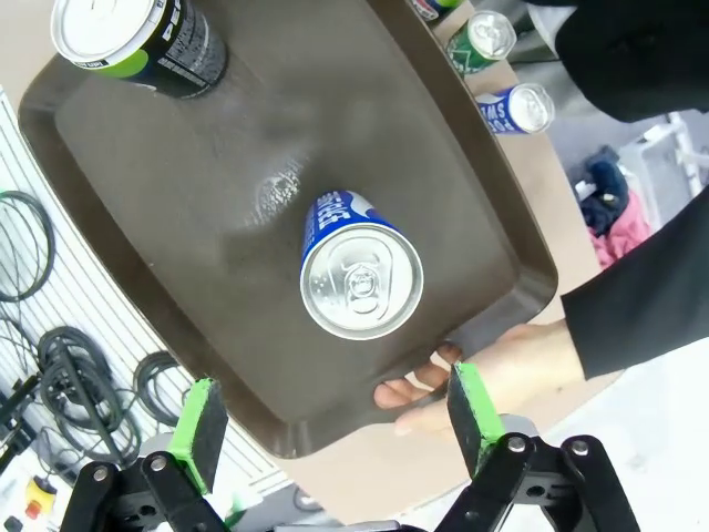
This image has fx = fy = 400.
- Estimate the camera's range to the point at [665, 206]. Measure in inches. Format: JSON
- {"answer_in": 58.4}
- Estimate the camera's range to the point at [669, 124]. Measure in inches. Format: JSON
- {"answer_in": 53.8}
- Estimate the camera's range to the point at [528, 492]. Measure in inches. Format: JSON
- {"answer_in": 3.7}
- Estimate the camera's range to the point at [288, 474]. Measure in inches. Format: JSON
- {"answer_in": 23.4}
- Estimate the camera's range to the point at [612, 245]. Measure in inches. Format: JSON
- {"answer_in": 52.5}
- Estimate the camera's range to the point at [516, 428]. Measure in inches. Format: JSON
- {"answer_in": 4.2}
